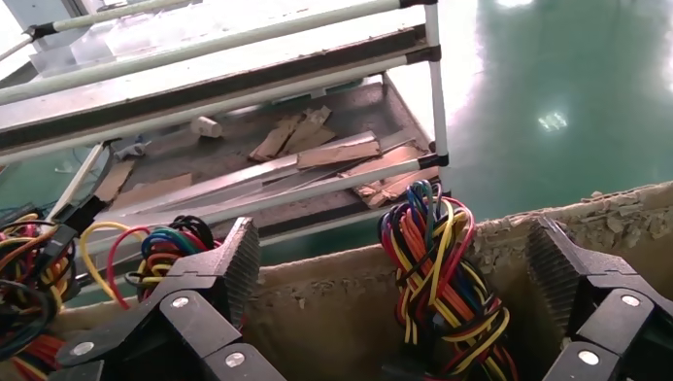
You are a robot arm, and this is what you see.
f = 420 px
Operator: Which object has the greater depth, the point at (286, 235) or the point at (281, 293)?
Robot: The point at (286, 235)
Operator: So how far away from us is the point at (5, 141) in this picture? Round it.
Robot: Approximately 35 inches
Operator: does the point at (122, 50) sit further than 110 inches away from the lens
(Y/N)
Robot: N
